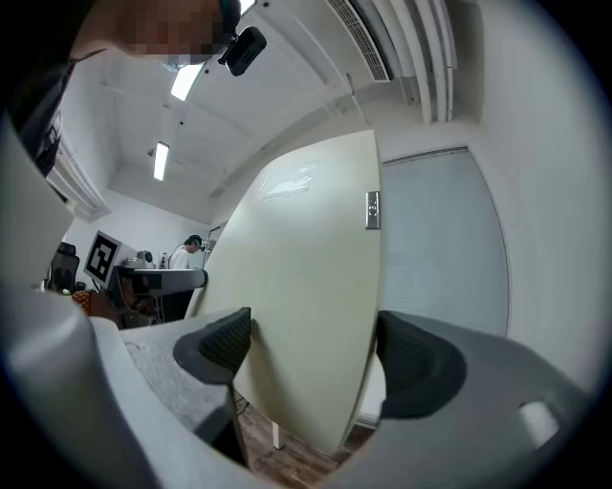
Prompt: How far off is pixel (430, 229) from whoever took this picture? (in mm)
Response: 875 mm

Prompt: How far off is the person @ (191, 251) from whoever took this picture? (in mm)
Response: 1590 mm

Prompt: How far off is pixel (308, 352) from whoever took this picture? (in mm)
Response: 65 mm

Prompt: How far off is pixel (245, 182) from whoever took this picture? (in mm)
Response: 2919 mm

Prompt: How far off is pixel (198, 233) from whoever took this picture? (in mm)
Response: 3391 mm

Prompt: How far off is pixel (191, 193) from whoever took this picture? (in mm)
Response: 3308 mm

